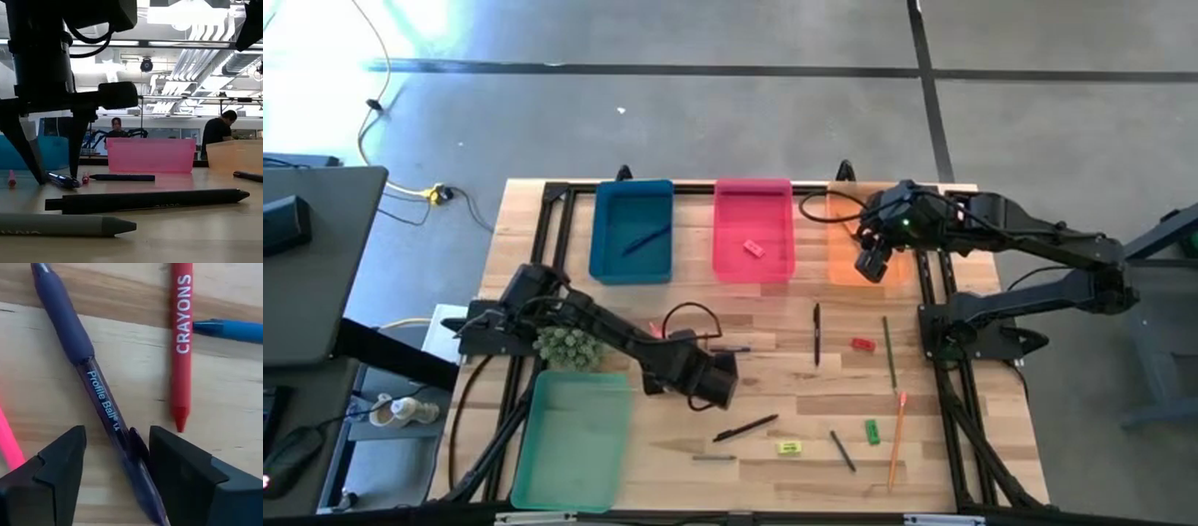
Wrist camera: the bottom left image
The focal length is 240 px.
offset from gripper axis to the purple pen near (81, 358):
left: 1.7 cm; up: 3.7 cm
